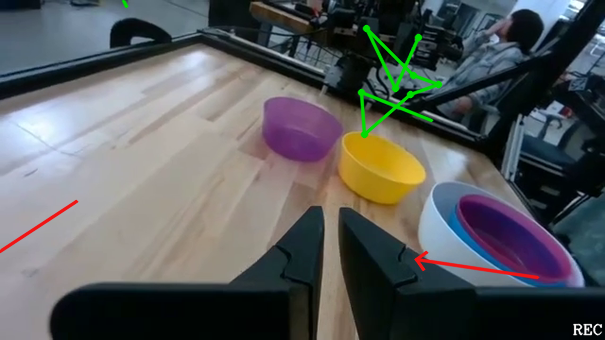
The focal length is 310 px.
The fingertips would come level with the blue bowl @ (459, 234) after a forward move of 17.8cm.
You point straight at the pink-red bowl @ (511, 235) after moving 24.5cm to the right and 14.6cm down.
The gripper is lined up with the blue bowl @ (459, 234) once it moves 14.9cm to the right and 11.2cm down.
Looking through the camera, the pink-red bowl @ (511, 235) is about 37.6cm away.
